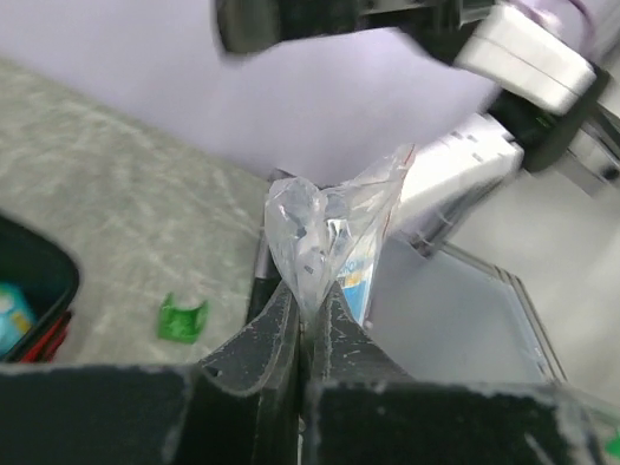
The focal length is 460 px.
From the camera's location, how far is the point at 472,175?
44.8 centimetres

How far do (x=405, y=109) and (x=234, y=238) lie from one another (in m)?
0.331

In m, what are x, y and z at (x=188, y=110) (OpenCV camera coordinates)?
(-0.186, -0.188, 0.721)

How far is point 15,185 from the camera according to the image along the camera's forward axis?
1.631 ft

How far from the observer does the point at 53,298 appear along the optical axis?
37.6 centimetres

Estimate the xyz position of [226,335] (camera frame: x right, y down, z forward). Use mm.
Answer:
(-87, 108, 488)

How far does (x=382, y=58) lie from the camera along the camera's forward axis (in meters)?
0.663

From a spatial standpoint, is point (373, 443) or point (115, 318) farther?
point (115, 318)

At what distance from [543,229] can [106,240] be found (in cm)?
82.2

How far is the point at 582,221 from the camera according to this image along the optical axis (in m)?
0.918

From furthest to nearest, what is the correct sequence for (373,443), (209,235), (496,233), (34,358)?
1. (496,233)
2. (209,235)
3. (34,358)
4. (373,443)

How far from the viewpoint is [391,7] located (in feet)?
0.674

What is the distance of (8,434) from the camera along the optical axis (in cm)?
3.2

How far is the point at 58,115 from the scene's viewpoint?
62.0cm

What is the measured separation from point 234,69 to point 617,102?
0.635 meters

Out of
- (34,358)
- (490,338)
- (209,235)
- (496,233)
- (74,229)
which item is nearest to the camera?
(34,358)

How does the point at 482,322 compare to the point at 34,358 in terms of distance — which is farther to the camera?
the point at 482,322

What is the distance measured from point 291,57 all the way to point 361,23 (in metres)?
0.487

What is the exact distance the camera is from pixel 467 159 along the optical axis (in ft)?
1.448

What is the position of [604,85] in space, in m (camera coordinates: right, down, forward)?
(0.285, -0.143, 0.431)

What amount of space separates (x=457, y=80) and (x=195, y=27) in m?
0.384

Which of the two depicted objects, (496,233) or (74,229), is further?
(496,233)

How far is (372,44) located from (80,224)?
44.7 cm
